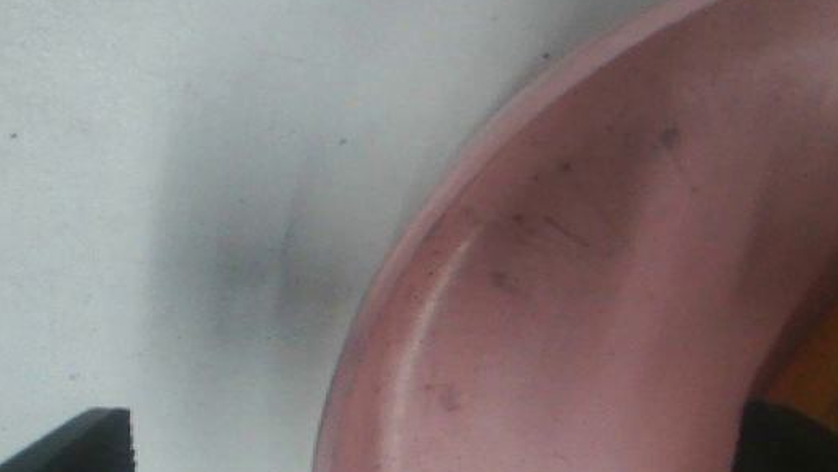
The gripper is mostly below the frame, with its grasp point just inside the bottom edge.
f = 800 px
What is the Euclidean distance from the gripper fingertips to the round pink plate near <564, 386>? I need it in inches.
Answer:
1.6
